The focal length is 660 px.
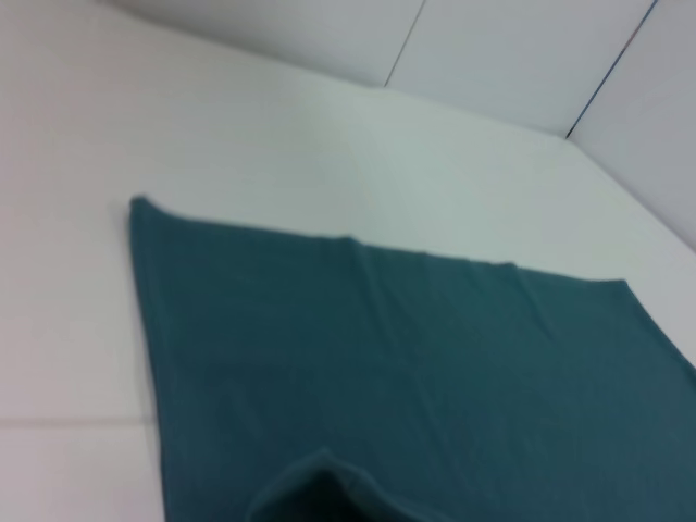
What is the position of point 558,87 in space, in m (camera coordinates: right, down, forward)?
(0.346, -0.283, 1.061)

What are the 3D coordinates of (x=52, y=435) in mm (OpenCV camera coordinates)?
(-136, 80, 316)

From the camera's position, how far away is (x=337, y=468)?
36.7 centimetres

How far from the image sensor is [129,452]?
325mm

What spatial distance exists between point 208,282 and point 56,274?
0.094 meters

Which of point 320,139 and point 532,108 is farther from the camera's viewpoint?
point 532,108

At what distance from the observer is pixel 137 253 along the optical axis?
441mm

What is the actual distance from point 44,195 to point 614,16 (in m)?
0.893

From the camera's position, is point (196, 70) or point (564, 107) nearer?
point (196, 70)

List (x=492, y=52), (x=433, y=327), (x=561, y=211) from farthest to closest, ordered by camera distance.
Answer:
1. (x=492, y=52)
2. (x=561, y=211)
3. (x=433, y=327)

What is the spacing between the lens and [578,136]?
1122 millimetres

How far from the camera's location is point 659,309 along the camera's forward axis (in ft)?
2.388

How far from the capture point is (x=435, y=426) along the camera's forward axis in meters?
0.426

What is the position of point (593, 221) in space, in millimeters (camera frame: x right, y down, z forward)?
(326, -57, 862)

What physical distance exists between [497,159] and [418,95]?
0.163 meters

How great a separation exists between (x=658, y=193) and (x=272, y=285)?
75.3cm

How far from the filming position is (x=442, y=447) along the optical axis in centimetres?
41.4

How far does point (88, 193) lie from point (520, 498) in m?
0.354

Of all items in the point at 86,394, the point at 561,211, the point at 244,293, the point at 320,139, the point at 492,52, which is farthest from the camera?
the point at 492,52

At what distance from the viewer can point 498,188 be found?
2.692ft

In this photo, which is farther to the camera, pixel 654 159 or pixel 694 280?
pixel 654 159

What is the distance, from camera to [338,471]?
1.199 feet

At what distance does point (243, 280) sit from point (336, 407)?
0.387 ft
